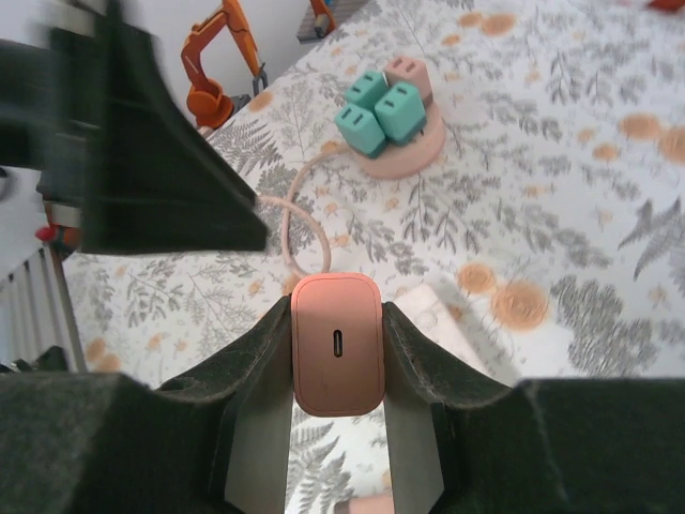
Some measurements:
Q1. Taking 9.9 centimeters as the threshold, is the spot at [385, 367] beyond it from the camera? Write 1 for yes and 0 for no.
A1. 1

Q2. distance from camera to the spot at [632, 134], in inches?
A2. 14.5 inches

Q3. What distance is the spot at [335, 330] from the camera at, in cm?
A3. 12.6 centimeters

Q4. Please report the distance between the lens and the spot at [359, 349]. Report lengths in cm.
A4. 12.6 centimeters

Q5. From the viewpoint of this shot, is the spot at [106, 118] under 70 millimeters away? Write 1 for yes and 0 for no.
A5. 0

